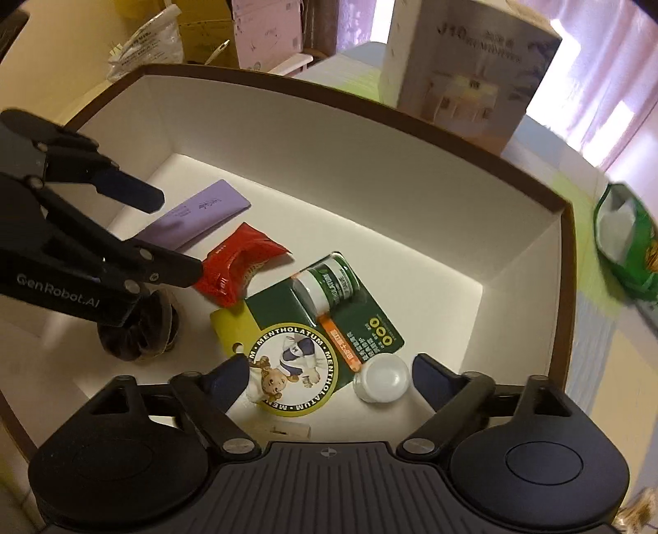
- Give me the range from the camera to the spot at pixel [67, 333].
- 8 inches
- Camera distance of the spot at pixel [546, 176]?
- 12 inches
- Please report the distance between the lens and the dark scrunchie.
- 7 inches
- Depth of the spot at pixel [344, 31] minus depth of the small white bottle @ [382, 378]?
- 38 inches
